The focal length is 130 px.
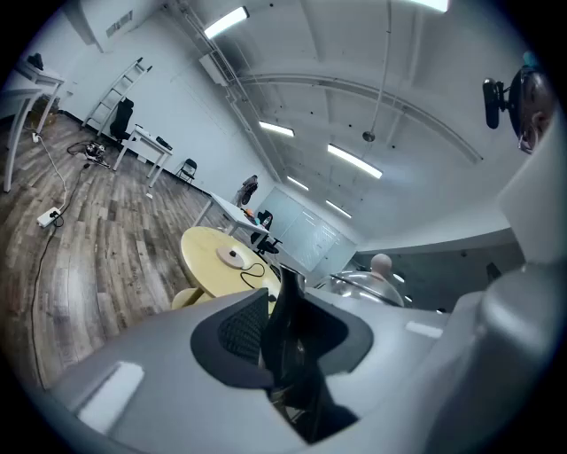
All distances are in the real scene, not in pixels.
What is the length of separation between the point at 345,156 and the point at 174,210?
3382 millimetres

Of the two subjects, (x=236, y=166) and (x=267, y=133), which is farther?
(x=236, y=166)

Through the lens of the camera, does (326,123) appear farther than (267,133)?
No

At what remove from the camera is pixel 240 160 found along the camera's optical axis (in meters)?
4.770

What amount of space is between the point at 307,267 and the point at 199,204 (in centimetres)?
489.9

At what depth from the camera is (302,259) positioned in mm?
5953

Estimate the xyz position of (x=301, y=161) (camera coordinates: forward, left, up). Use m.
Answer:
(5.825, -0.886, 2.992)

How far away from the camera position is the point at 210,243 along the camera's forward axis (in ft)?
2.088

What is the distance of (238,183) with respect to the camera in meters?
5.432

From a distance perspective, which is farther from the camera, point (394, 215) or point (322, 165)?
point (322, 165)

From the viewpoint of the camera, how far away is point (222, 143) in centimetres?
379.2

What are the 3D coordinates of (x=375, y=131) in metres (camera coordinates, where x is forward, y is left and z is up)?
(2.102, -1.921, 1.964)

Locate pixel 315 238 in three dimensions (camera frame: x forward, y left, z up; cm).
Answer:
(594.1, -150.8, -58.1)

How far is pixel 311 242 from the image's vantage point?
5960 mm

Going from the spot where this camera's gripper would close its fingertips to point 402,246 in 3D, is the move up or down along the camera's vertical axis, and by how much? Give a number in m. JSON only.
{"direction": "down", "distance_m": 0.447}

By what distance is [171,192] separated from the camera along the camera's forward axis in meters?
2.427

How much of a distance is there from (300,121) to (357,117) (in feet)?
6.000

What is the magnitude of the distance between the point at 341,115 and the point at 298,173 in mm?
4148

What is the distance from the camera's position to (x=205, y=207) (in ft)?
4.934

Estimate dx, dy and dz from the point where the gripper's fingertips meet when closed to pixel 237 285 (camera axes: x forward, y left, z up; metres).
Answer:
(0.414, 0.197, -0.196)

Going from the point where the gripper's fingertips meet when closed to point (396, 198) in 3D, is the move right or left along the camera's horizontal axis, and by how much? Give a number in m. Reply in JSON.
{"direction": "right", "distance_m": 3.402}

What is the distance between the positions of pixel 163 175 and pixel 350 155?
4.567m

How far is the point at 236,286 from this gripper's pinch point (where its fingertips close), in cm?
48.6

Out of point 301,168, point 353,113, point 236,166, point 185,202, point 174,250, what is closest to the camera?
point 174,250

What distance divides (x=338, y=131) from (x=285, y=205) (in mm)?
4168

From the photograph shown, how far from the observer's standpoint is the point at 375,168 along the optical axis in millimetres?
2056

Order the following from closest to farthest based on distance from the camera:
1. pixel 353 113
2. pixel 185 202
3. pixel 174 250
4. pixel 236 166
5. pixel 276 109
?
1. pixel 174 250
2. pixel 353 113
3. pixel 185 202
4. pixel 276 109
5. pixel 236 166
